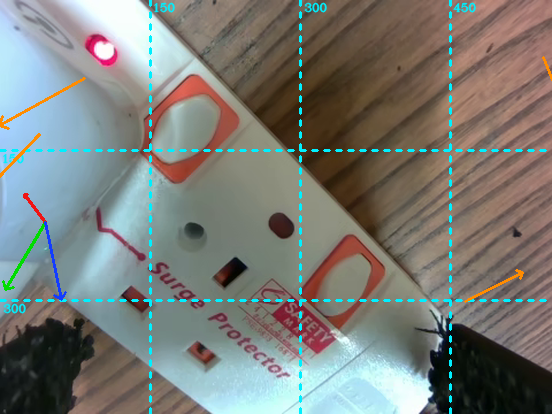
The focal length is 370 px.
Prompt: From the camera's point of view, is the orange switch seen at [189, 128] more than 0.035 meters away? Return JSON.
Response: {"value": true}

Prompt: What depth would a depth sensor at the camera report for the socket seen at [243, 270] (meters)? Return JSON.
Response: {"value_m": 0.090}

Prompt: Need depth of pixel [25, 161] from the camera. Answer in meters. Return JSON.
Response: {"value_m": 0.048}

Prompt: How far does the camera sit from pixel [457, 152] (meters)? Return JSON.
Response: {"value_m": 0.112}

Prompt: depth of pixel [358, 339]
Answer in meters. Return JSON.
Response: {"value_m": 0.099}

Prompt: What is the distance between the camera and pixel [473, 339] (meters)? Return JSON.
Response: {"value_m": 0.084}

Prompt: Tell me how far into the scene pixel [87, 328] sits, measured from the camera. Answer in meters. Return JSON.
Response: {"value_m": 0.122}

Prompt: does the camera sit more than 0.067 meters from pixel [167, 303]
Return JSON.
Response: {"value": true}

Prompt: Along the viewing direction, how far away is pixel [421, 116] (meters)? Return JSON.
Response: {"value_m": 0.108}

